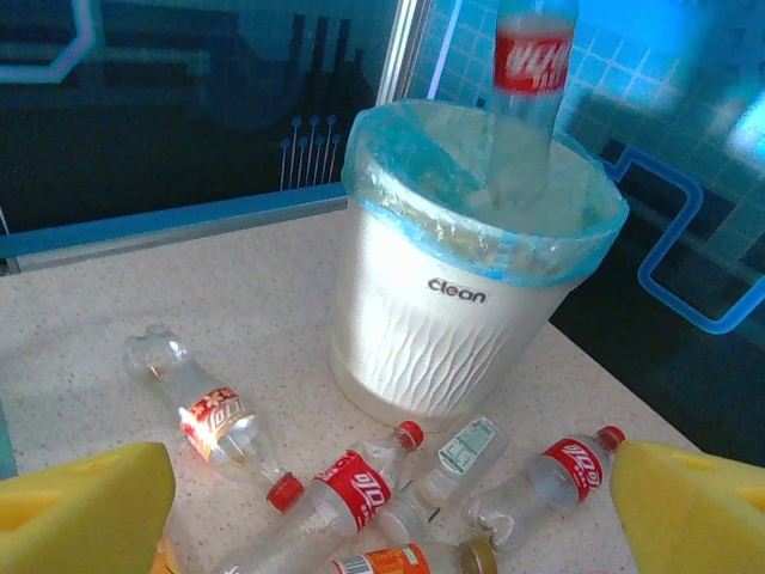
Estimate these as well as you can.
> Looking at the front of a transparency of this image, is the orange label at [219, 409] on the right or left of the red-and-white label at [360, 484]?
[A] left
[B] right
A
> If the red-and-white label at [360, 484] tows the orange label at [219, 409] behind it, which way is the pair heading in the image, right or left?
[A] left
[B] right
B
